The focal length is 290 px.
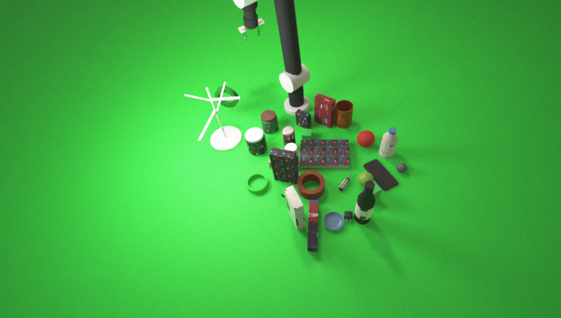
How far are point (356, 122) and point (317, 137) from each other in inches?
8.20

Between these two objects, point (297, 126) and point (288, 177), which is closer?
point (288, 177)

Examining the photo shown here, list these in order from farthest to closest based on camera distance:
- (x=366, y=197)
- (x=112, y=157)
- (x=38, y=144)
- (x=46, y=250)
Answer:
(x=38, y=144)
(x=112, y=157)
(x=46, y=250)
(x=366, y=197)

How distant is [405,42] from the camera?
176.6 centimetres

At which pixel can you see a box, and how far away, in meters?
[295, 207], 0.974 meters

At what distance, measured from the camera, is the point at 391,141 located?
117.1 cm

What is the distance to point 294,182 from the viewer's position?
48.06 inches

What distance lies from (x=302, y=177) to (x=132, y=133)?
95.9 cm

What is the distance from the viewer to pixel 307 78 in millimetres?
1356

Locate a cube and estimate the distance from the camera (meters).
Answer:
[307,134], 1.337 meters

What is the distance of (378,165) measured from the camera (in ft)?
4.042

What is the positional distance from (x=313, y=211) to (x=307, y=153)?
0.295m

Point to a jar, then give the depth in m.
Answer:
(256, 141), 1.267 m

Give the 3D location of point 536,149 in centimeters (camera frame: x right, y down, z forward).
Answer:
(106.2, -4.0, 120.4)

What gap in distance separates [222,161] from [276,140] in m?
0.271

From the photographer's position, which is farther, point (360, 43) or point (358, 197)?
point (360, 43)

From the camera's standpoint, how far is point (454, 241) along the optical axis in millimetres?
1013

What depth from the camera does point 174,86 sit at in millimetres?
1747

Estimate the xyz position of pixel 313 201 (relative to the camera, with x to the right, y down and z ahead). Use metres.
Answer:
(0.129, 0.165, 1.121)

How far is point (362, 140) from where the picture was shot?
1.260 m
